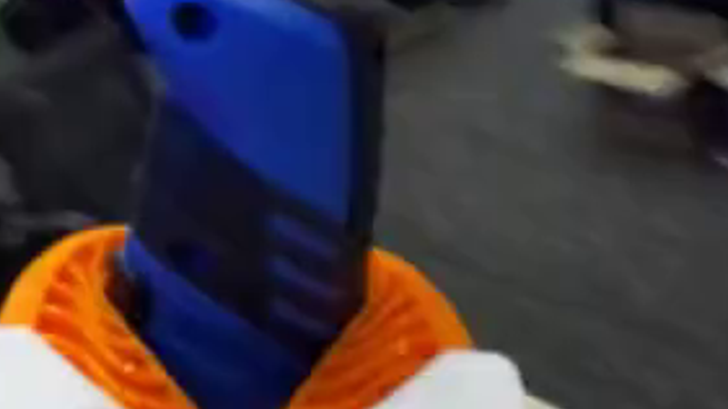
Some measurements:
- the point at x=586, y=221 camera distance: 2.77 metres
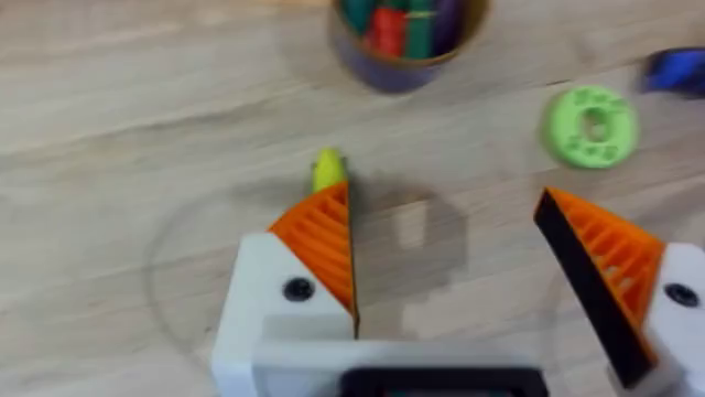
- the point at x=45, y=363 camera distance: 0.38 metres
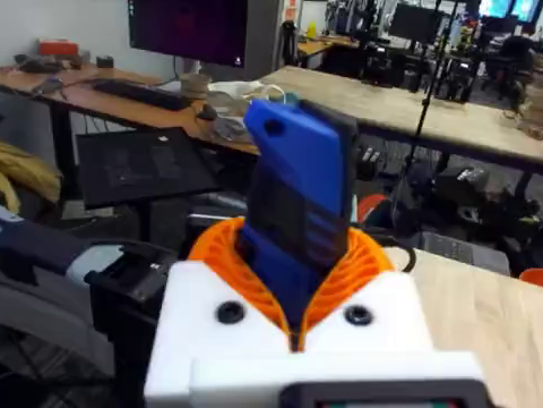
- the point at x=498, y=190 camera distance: 2.41 metres
